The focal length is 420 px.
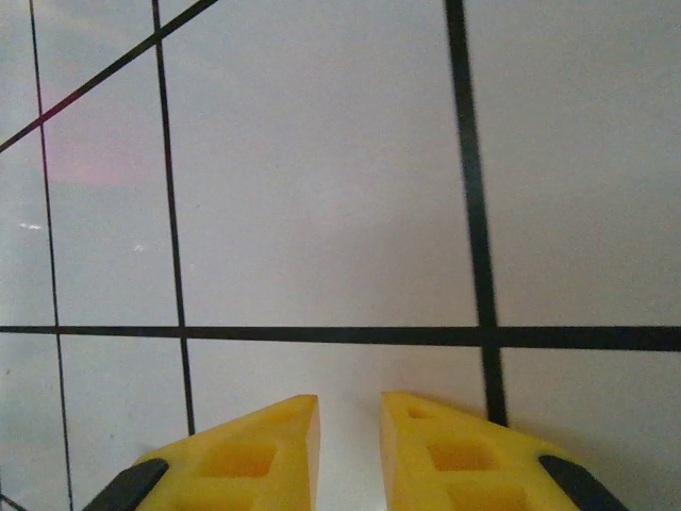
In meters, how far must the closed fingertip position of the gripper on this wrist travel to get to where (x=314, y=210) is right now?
0.049

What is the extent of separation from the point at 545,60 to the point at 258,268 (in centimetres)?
8.3

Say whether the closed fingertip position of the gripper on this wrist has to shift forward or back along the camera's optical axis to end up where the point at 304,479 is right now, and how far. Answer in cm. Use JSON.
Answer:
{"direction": "back", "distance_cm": 2.2}

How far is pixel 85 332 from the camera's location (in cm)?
17.9

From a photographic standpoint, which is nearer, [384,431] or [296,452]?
[296,452]

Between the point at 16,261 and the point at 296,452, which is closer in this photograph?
the point at 296,452

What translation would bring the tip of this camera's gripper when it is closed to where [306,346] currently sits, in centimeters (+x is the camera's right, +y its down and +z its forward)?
(-1.1, -1.2, 1.5)

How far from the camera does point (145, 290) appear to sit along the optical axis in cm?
15.1

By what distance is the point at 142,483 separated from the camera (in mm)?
58

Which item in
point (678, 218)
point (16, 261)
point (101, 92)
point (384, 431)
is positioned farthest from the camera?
point (16, 261)

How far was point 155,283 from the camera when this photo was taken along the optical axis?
147mm

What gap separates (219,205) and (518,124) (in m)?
0.085

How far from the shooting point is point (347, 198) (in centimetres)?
9.9

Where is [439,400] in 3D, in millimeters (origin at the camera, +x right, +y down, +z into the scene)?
(21, 29, 88)

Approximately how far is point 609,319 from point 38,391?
0.821 feet

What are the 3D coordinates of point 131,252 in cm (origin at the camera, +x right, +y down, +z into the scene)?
(-7.8, -0.3, 15.5)

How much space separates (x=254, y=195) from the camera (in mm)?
117

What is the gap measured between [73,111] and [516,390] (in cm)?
19.8

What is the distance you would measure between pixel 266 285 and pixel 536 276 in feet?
0.225

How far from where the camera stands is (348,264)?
0.328ft

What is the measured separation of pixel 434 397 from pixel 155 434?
11.2 centimetres

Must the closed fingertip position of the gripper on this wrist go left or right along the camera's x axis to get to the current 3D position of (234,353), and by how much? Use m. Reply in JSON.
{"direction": "left", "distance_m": 0.033}

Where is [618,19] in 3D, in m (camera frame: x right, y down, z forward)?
(0.045, -0.039, 0.068)

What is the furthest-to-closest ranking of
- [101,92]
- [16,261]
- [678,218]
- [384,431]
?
1. [16,261]
2. [101,92]
3. [384,431]
4. [678,218]

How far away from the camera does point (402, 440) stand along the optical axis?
2.69 inches

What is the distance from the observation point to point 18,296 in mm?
223

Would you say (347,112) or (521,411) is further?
(347,112)
